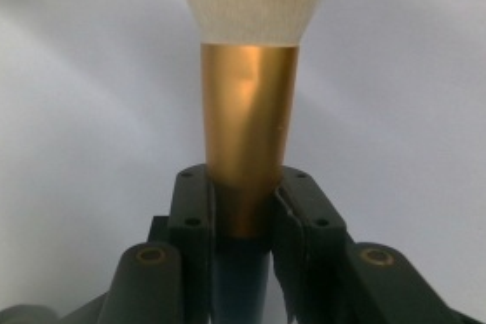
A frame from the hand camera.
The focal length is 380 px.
<question>Camera-to-copper ferrule range? Measure in inches.</question>
<answer>The camera is 2.7 inches from the copper ferrule.</answer>
<question>width of the copper ferrule? Measure in inches.</question>
<answer>Just about 0.6 inches.</answer>
<question>From the camera, how far is the brush near (251, 0)? Measure in inches.</question>
<answer>Estimated at 2.5 inches.</answer>
